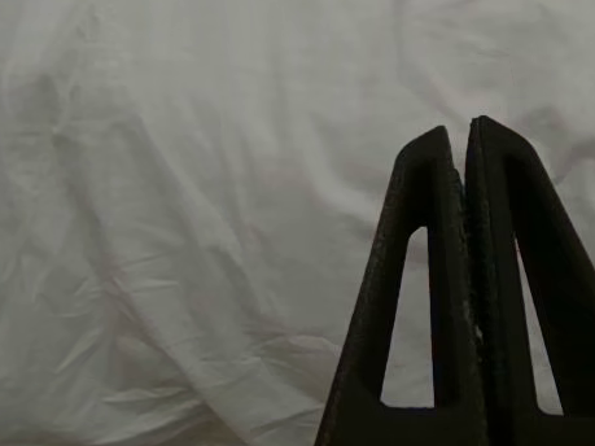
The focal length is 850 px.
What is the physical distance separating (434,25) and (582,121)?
0.335 ft

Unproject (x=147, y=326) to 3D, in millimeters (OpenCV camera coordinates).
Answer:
(-91, 63, 543)

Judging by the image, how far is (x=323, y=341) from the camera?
0.52 metres

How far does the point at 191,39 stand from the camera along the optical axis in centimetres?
51.6

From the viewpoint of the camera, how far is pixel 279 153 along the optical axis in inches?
19.40

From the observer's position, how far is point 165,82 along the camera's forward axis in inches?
20.19

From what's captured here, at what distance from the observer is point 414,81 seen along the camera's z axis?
0.48 meters

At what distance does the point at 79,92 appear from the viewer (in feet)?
1.73

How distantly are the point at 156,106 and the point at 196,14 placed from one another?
0.204ft

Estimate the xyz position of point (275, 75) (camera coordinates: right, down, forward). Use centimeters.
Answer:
(-1.1, -8.7, 50.1)

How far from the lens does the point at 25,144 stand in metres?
0.55

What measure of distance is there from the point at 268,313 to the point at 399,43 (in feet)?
0.58

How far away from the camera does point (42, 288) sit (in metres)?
0.58

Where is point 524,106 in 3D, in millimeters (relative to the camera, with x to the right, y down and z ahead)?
(129, -66, 468)

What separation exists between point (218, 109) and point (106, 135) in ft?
0.24

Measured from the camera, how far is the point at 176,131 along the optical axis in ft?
1.67

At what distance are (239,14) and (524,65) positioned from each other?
17.3 centimetres

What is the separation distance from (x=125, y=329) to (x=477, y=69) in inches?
11.00
